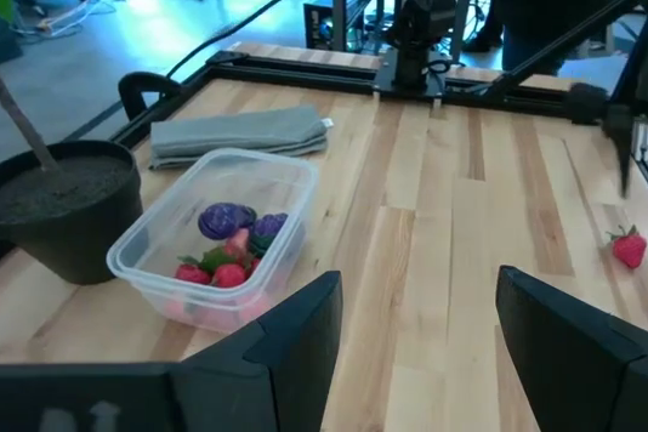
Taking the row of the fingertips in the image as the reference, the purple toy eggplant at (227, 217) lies above it.
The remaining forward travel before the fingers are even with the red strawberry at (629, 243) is 29.1 cm.
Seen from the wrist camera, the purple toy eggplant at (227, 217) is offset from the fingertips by 16.2 cm to the left.
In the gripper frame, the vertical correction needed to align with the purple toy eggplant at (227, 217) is 7.6 cm down.
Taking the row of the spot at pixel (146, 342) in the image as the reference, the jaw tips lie above it.
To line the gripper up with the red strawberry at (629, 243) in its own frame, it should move 25.7 cm to the right and 11.5 cm down.
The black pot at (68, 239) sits 34.2 cm from the gripper's fingertips.
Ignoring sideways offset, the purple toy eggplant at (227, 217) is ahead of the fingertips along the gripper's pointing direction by 26.4 cm.
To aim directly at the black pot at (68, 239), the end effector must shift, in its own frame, down.
